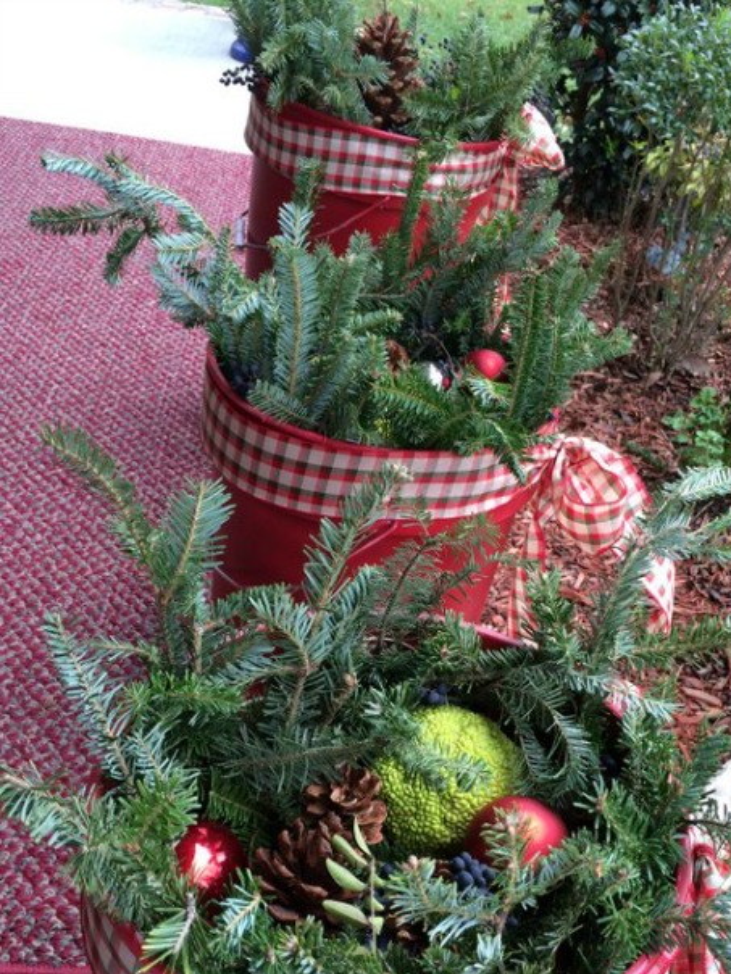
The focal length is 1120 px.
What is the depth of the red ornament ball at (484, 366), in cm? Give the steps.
Edge pixels: (466, 363), (506, 363)
True size ≈ 6.1 cm
Size in the image = 506 - 466 = 40 px
Depth = focal length * true size / size in the image = 1120 * 6.1 / 40 = 170.8 cm
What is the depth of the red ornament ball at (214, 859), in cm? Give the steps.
Edge pixels: (230, 831), (187, 884)
True size ≈ 5.9 cm
Size in the image = sqrt((230 - 187)^2 + (884 - 831)^2) = 68 px
Depth = focal length * true size / size in the image = 1120 * 5.9 / 68 = 97.2 cm
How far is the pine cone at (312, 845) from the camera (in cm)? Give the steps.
Edge pixels: (378, 778), (271, 906)
True size ≈ 14.4 cm
Size in the image = sqrt((378 - 271)^2 + (906 - 778)^2) = 167 px
Depth = focal length * true size / size in the image = 1120 * 14.4 / 167 = 96.6 cm
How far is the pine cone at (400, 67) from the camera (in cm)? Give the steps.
Edge pixels: (382, 9), (396, 130)
True size ≈ 25.4 cm
Size in the image = sqrt((396 - 382)^2 + (130 - 9)^2) = 122 px
Depth = focal length * true size / size in the image = 1120 * 25.4 / 122 = 233.2 cm
